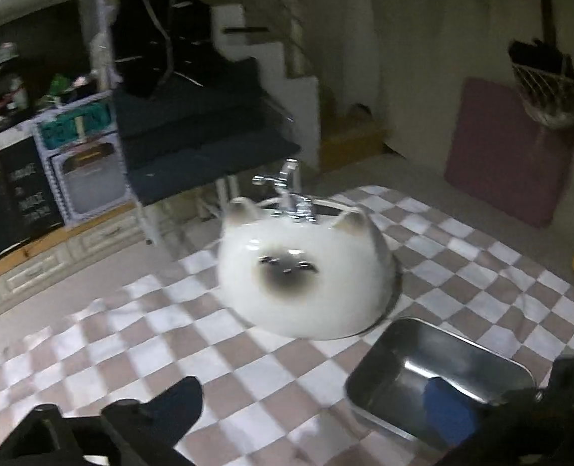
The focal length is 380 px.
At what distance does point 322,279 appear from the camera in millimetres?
319

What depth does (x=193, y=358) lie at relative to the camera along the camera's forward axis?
333 mm

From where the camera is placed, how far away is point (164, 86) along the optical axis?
1600 millimetres

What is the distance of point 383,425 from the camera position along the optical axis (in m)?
0.243

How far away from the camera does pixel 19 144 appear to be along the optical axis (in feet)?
4.566

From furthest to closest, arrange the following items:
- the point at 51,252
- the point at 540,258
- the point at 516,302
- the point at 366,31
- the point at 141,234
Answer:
the point at 366,31 > the point at 141,234 > the point at 51,252 > the point at 540,258 > the point at 516,302

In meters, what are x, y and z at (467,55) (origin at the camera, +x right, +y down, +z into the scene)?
(1.019, -1.092, 1.856)

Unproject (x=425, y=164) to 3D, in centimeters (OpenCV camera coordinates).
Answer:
(92.7, -49.0, 242.4)

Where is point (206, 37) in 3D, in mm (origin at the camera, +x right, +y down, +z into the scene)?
(-396, -957, 1611)

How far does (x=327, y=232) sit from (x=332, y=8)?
2349 millimetres

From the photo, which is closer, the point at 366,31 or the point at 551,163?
the point at 551,163

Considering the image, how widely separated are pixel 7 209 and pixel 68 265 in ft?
1.479

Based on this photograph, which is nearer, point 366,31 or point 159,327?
point 159,327

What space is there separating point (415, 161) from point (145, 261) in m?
1.847

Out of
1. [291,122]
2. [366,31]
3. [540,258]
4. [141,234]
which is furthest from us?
[366,31]

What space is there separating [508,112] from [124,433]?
2.095 meters

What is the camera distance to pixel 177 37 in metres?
1.536

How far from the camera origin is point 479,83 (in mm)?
1777

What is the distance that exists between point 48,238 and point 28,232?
0.122 meters

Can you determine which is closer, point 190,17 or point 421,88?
point 190,17

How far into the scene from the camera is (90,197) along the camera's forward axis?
1674 millimetres

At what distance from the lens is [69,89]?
1497mm

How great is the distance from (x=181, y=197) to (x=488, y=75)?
70.63 inches
